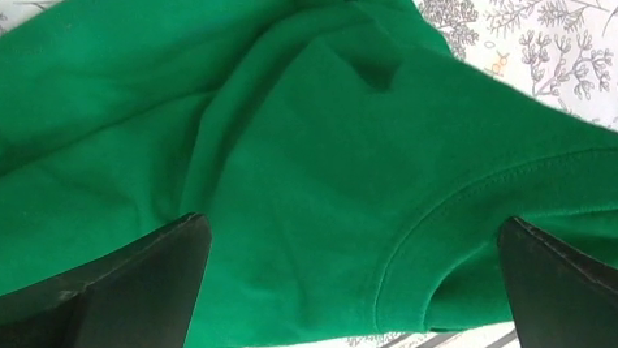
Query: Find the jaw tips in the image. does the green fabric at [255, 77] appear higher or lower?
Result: higher
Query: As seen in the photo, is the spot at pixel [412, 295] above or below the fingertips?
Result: below
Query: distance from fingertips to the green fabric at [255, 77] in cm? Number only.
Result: 12.8
